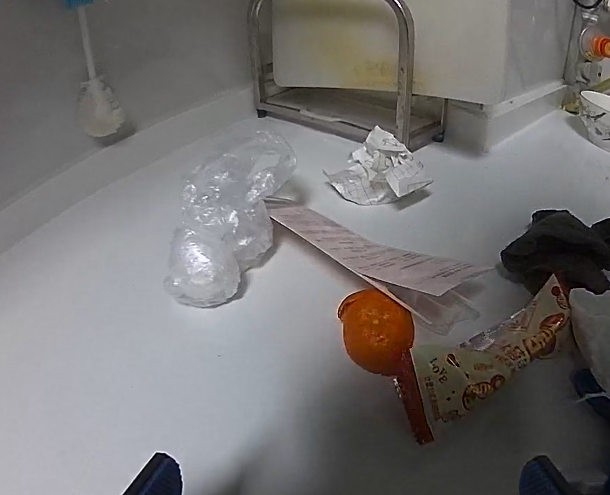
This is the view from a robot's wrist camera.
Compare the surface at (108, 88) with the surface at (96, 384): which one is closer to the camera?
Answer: The surface at (96, 384).
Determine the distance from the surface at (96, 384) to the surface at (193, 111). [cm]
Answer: 33.7 centimetres.
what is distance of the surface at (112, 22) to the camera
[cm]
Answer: 34.8 centimetres.
